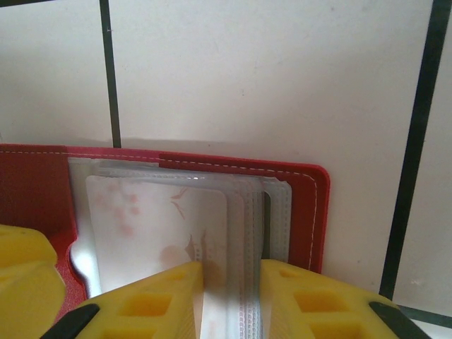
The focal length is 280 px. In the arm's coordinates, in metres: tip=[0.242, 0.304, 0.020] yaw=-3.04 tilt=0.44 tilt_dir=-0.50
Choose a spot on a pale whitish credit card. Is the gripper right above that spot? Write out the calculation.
Pale whitish credit card: pixel (152, 227)
Where the gripper would land: (231, 275)
Error right in the image ≈ -0.027 m
Error up in the image ≈ 0.016 m
Image right, in the arm's axes = (cos(yaw), sin(yaw)) = (cos(-3.04), sin(-3.04)) = (-0.995, -0.101)
Image up, in the arm's axes = (-sin(yaw), cos(yaw)) = (0.101, -0.995)
Move = error right × image right + error up × image up = -0.027 × (-0.995, -0.101) + 0.016 × (0.101, -0.995) = (0.028, -0.013) m
Target = tip + move = (0.242, 0.304) + (0.028, -0.013) = (0.270, 0.291) m
Length of the move = √(0.028² + (-0.013)²) = 0.031 m
Lined up (within 0.02 m)? 0.031 ≥ 0.02, so no
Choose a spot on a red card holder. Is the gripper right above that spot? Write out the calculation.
Red card holder: pixel (35, 185)
Where the gripper would land: (231, 275)
Error right in the image ≈ -0.090 m
Error up in the image ≈ 0.024 m
Image right, in the arm's axes = (cos(yaw), sin(yaw)) = (cos(-3.04), sin(-3.04)) = (-0.995, -0.101)
Image up, in the arm's axes = (-sin(yaw), cos(yaw)) = (0.101, -0.995)
Move = error right × image right + error up × image up = -0.090 × (-0.995, -0.101) + 0.024 × (0.101, -0.995) = (0.092, -0.015) m
Target = tip + move = (0.242, 0.304) + (0.092, -0.015) = (0.334, 0.289) m
Length of the move = √(0.092² + (-0.015)²) = 0.093 m
Lined up (within 0.02 m)? 0.093 ≥ 0.02, so no
